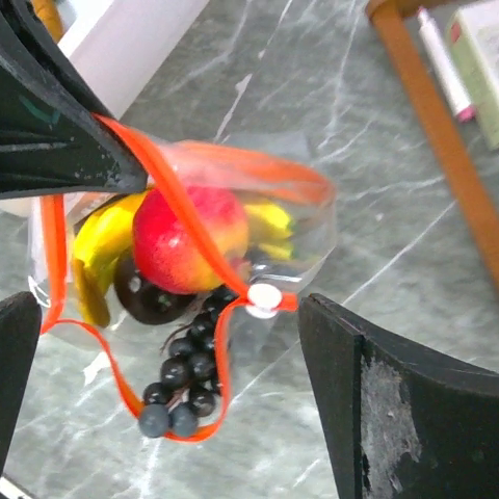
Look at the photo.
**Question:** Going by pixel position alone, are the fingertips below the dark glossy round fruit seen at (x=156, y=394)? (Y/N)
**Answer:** N.

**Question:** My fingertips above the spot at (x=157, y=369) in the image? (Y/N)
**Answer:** Y.

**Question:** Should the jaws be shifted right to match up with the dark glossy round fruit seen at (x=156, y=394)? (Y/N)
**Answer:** N.

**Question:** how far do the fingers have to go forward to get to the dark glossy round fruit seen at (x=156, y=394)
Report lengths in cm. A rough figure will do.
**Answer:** 2 cm.

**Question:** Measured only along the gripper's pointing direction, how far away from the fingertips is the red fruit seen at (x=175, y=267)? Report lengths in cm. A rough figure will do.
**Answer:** 8 cm.

